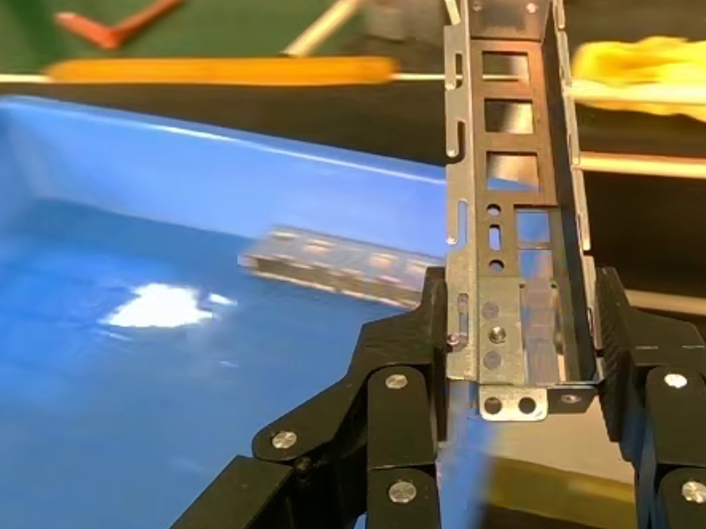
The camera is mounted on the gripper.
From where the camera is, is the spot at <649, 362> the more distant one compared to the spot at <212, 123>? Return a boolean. false
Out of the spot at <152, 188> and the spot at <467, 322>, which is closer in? the spot at <467, 322>
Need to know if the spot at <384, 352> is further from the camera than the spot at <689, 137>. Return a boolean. false
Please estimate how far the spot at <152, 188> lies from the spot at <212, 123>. 14.4 centimeters
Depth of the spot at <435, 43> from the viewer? 129.5 centimeters
